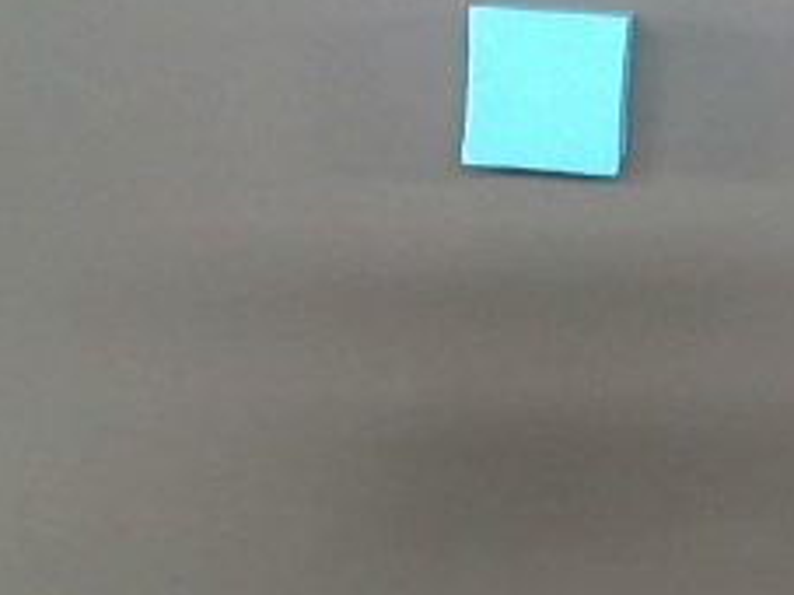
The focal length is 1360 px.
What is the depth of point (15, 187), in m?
0.57
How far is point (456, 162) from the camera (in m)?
0.56
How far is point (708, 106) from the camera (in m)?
0.56
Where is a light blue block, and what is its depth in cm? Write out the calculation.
Position in the image: (547, 92)
Endpoints: (467, 87), (631, 96)
Size in pixels = sqrt((631 - 467)^2 + (96 - 87)^2) = 164 px
Real size ≈ 6.2 cm
Depth = focal length * real size / size in pixels = 1360 * 6.2 / 164 = 51.4 cm
